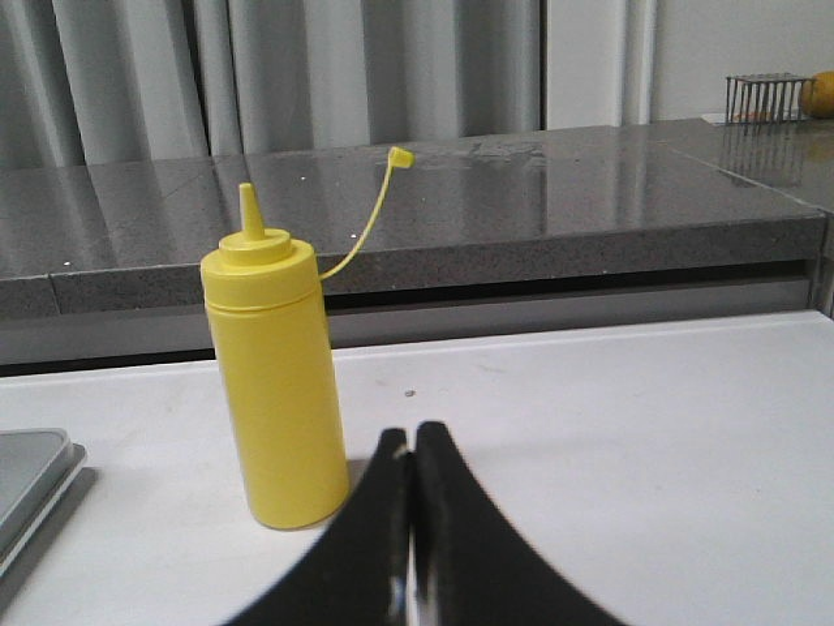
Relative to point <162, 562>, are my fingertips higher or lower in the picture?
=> higher
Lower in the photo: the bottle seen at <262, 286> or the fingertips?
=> the fingertips
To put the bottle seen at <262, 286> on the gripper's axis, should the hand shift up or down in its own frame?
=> down
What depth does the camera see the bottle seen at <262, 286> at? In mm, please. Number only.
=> 323
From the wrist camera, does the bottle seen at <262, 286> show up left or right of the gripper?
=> left
